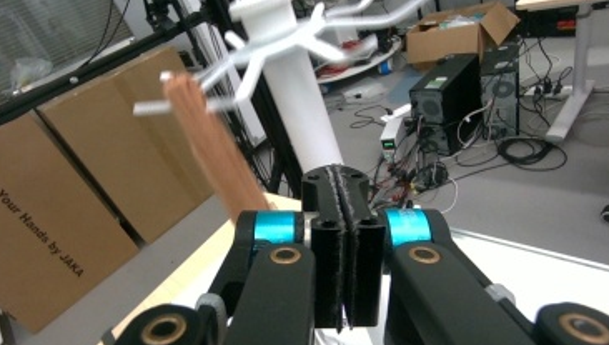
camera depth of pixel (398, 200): 162.4 cm
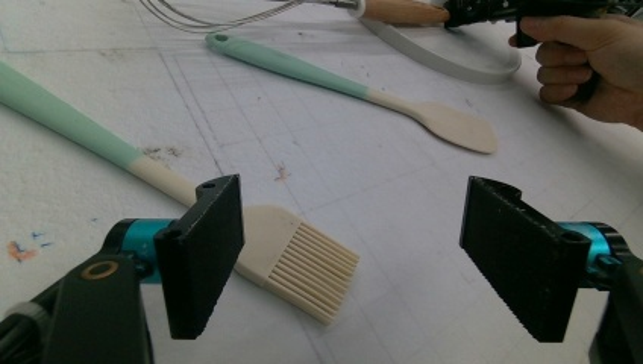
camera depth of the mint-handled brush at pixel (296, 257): 13.0 cm
